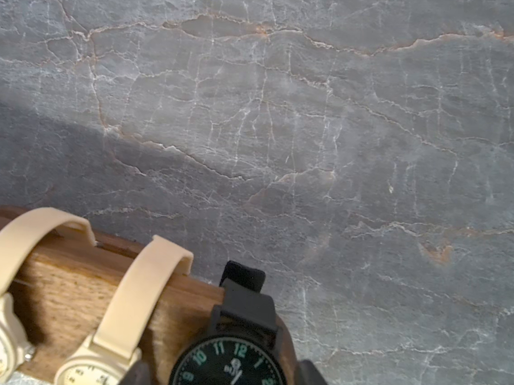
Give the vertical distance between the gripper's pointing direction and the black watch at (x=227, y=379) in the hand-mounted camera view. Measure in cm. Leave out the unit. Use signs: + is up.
0.7
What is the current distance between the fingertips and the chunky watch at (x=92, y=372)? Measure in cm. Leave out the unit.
4.3
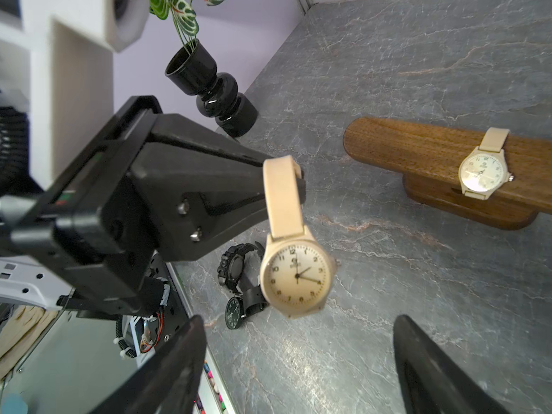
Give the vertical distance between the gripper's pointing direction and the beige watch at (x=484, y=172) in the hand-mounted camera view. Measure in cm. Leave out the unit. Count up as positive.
1.6
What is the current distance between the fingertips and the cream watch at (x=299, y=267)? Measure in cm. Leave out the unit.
2.3
